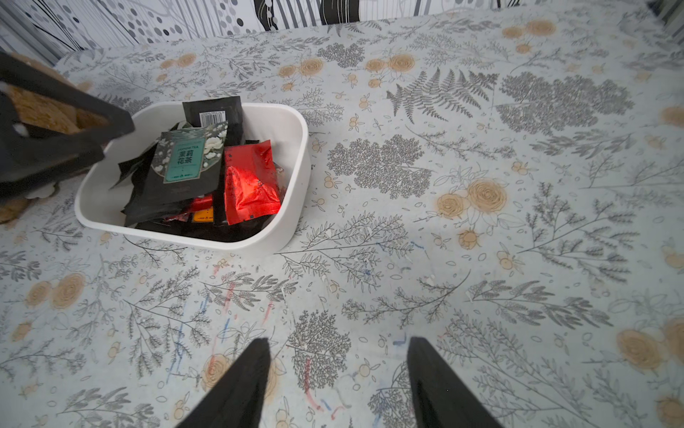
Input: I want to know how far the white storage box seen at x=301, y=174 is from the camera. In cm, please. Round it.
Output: Roughly 24 centimetres.
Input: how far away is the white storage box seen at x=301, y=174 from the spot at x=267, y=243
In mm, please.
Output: Roughly 71 millimetres.
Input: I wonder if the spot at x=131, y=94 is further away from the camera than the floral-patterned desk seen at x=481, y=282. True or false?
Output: True.
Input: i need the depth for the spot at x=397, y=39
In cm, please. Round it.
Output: Roughly 40 centimetres.
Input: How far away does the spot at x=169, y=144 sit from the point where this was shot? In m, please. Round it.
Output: Roughly 0.26 metres.
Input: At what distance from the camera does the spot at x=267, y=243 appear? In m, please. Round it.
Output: Roughly 0.22 metres.
